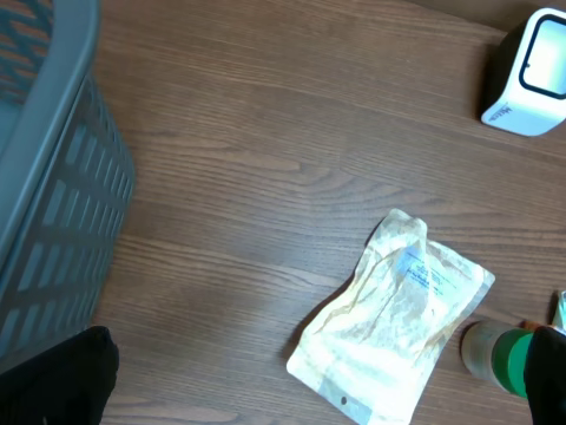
The side of the gripper that the beige pouch near x=392, y=313 is on is the right.
I can touch the grey basket near x=6, y=177 with my fingertips by moving 12.0 cm to the left, 1.7 cm up and 7.4 cm forward.
To be level with the beige pouch near x=392, y=313, the gripper must still advance 25.9 cm.
